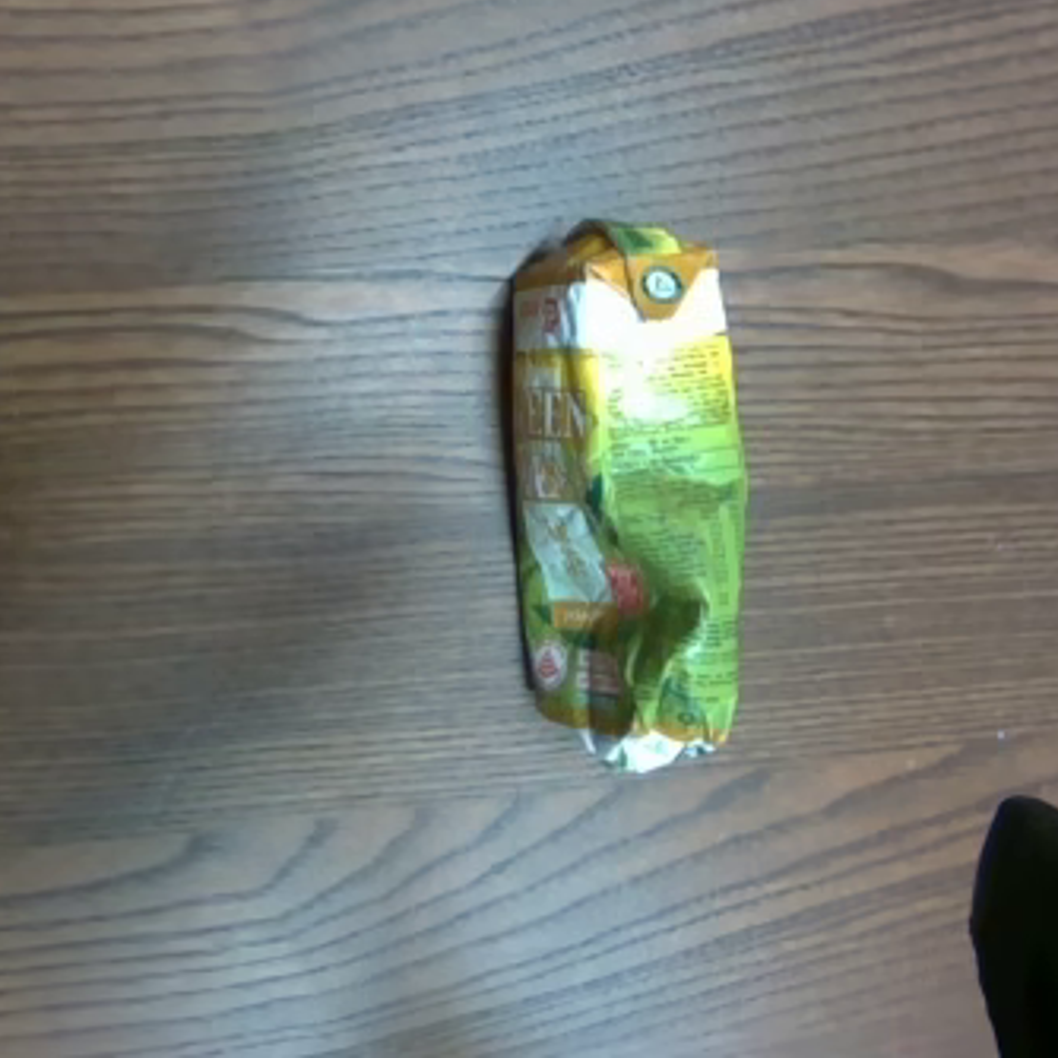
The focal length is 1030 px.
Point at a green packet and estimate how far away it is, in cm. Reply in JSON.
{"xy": [628, 457], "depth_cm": 25.8}
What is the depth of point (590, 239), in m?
0.266
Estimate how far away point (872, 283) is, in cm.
31.4
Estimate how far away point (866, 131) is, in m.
0.308
